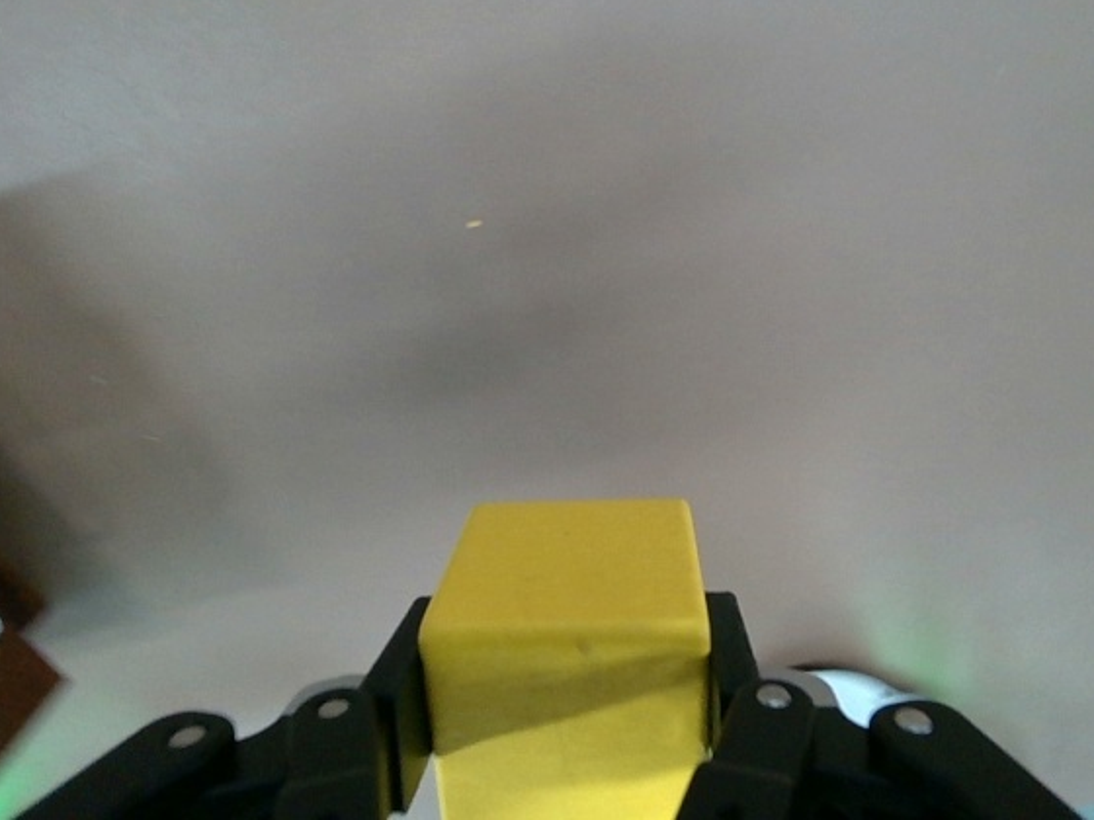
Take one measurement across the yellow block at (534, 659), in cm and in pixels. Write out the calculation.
Real span: about 4.7 cm
Edges: (424, 659), (706, 659)
Apparent span = 706 - 424 = 282 px
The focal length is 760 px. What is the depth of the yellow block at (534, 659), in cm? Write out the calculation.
Depth = focal length * real span / apparent span = 760 * 4.7 / 282 = 12.7 cm
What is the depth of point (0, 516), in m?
0.61
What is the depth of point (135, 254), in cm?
49.2
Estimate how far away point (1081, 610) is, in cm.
59.5
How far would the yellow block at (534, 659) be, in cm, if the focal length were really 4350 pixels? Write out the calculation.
Depth = focal length * real span / apparent span = 4350 * 4.7 / 282 = 72.5 cm
